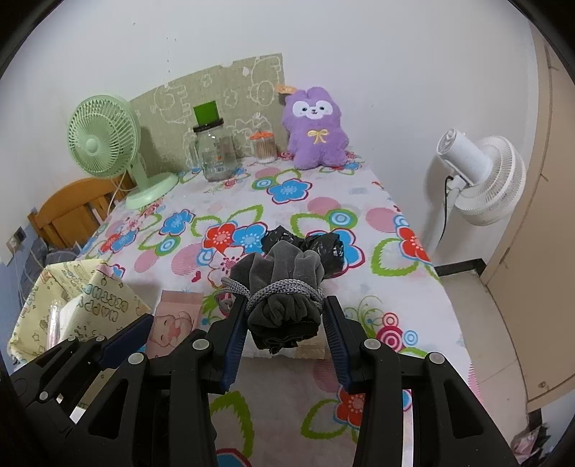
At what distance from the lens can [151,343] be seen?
0.398ft

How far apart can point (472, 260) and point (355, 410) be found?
4.252 ft

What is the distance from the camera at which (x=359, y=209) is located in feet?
1.09

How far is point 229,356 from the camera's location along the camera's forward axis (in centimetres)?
7.5

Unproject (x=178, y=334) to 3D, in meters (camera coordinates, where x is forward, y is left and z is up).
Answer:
(0.125, 0.071, -0.059)

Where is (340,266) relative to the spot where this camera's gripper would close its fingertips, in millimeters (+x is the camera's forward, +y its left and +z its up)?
(96, -55, 15)

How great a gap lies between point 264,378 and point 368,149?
0.63 m

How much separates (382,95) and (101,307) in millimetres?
717

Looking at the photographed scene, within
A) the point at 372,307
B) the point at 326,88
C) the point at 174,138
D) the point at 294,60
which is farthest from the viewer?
the point at 174,138

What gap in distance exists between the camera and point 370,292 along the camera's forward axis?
0.22 m

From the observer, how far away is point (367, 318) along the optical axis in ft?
0.66

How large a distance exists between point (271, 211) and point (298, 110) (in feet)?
0.87

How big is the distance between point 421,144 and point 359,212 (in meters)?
0.46

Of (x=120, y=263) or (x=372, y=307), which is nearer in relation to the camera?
(x=372, y=307)

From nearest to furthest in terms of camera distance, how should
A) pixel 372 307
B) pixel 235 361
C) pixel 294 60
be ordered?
pixel 235 361, pixel 372 307, pixel 294 60

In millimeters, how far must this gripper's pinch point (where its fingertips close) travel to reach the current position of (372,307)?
121

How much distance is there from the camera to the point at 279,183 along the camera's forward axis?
1.409ft

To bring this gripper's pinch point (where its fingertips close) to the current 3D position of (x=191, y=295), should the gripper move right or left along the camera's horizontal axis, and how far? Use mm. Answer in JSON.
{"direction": "left", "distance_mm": 68}

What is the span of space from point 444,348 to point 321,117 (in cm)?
47.2

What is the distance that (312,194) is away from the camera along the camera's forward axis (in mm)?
381

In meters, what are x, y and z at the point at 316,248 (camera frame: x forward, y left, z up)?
(0.225, -0.032, -0.002)

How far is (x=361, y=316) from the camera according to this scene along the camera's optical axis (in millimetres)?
203

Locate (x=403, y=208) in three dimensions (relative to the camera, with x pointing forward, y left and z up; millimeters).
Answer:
(710, -422, 135)

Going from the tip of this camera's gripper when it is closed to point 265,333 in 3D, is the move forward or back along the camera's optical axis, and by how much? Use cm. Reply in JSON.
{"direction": "back", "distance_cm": 3.3}

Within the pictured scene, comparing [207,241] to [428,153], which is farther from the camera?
[428,153]

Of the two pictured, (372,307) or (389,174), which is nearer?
(372,307)

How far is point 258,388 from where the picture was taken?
164 millimetres
